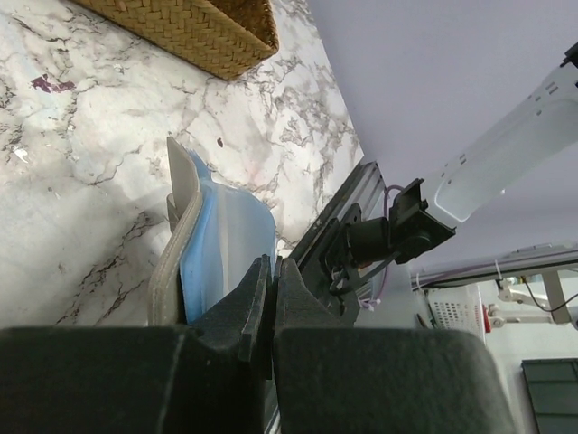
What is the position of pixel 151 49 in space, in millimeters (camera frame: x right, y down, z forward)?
(-114, -139, 284)

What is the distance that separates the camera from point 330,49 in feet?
2.309

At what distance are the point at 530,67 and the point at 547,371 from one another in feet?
8.364

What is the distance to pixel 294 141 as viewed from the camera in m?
0.474

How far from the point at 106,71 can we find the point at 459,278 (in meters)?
0.777

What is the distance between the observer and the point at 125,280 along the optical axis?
0.717 ft

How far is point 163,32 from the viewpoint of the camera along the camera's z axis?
0.878ft

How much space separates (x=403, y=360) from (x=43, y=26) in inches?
10.75

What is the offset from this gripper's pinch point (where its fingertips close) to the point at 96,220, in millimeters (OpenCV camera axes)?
(-111, -20, 62)

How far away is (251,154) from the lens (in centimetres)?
37.5

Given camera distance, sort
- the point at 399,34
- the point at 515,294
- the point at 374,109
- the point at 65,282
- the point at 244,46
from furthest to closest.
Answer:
the point at 515,294 → the point at 374,109 → the point at 399,34 → the point at 244,46 → the point at 65,282

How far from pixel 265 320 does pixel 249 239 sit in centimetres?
5.9

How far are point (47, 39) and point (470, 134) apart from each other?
2.254 feet

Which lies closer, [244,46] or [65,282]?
[65,282]

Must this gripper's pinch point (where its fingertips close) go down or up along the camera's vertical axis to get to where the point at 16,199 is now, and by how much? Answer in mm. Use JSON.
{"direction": "up", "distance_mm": 30}

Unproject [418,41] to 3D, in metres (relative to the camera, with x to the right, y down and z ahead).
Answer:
(0.233, -0.332, 0.647)

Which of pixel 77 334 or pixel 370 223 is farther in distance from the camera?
pixel 370 223

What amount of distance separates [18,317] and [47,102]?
120 millimetres

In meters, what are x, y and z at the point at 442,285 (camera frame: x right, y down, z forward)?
(0.350, 0.148, 0.816)

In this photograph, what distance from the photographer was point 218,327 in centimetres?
7.7

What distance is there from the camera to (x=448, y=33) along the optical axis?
626 mm

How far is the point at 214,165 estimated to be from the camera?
31.9cm

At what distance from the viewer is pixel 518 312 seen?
1.320 metres

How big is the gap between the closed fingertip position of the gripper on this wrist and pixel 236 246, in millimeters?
19

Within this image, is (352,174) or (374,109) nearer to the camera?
(352,174)

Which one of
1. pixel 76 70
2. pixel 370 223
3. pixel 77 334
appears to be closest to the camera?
pixel 77 334

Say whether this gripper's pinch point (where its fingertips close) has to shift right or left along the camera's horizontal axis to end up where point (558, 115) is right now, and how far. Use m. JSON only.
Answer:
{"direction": "right", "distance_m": 0.252}
